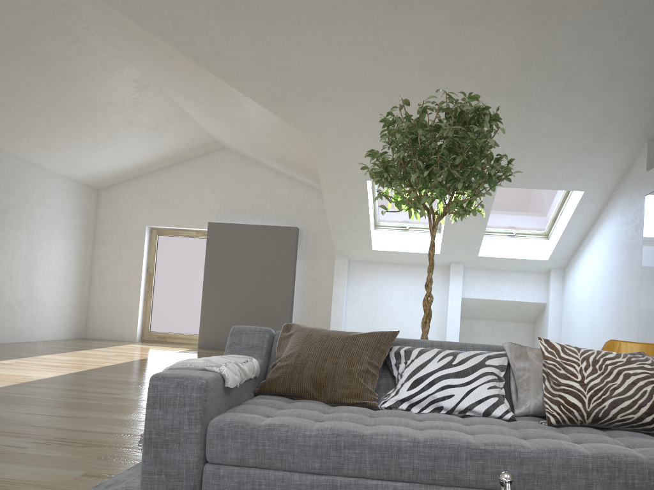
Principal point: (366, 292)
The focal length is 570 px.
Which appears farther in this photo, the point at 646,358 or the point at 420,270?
the point at 420,270

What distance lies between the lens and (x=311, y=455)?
182 cm

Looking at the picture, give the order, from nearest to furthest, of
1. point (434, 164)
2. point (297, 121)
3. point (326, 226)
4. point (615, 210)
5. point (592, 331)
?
point (434, 164), point (297, 121), point (615, 210), point (592, 331), point (326, 226)

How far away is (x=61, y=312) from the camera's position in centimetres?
972

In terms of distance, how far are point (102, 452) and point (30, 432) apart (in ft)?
2.08

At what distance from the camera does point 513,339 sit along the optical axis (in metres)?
9.85

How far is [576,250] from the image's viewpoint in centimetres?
830

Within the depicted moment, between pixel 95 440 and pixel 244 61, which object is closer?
pixel 95 440

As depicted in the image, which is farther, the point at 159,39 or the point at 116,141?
the point at 116,141

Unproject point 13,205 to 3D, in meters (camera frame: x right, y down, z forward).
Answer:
(-5.23, -1.29, 8.39)

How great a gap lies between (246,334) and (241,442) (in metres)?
0.90

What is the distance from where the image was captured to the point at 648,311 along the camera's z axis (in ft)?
18.8

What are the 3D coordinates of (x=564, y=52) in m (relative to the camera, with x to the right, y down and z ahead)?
(1.79, -2.15, 5.10)

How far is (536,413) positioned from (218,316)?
8.34 meters

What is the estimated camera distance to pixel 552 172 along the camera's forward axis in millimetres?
6687

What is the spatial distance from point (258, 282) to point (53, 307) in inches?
134

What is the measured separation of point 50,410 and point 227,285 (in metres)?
6.27

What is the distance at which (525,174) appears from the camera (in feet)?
22.2

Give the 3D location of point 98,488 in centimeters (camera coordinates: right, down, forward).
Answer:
(-108, 80, 229)

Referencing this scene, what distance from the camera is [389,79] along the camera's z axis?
5.59 meters

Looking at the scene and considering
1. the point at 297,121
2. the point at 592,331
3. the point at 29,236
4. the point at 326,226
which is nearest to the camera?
the point at 297,121

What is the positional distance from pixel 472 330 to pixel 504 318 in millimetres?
575

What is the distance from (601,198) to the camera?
23.2 feet
